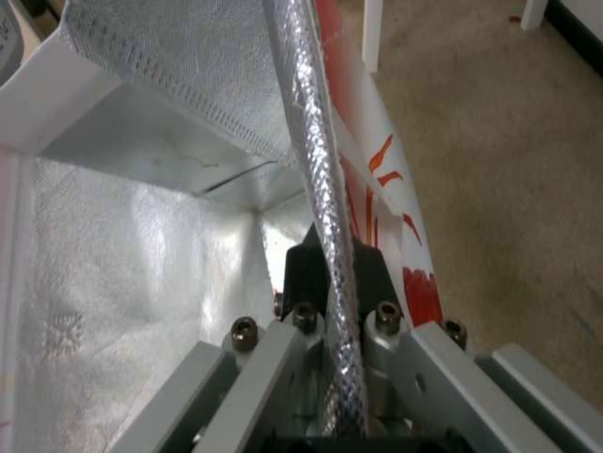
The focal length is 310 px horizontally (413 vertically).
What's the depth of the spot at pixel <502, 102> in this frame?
About 83.2 cm
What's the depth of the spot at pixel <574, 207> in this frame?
About 66.4 cm
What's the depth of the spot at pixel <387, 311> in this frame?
About 9.8 cm
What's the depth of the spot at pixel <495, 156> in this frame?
About 76.0 cm
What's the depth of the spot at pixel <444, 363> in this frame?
About 7.4 cm
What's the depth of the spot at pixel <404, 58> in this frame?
About 98.5 cm
